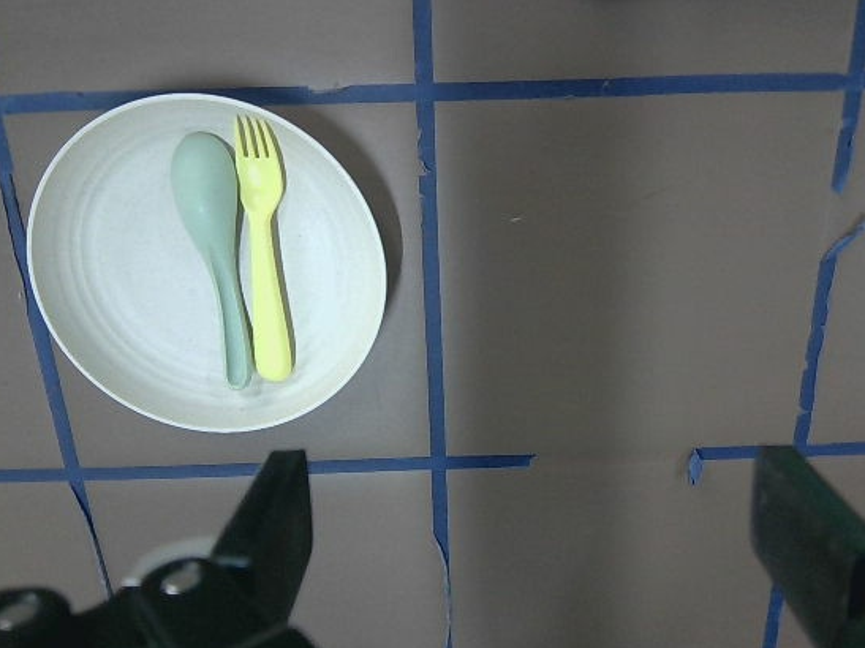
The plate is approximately 20 cm in width.
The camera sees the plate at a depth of 44 cm.
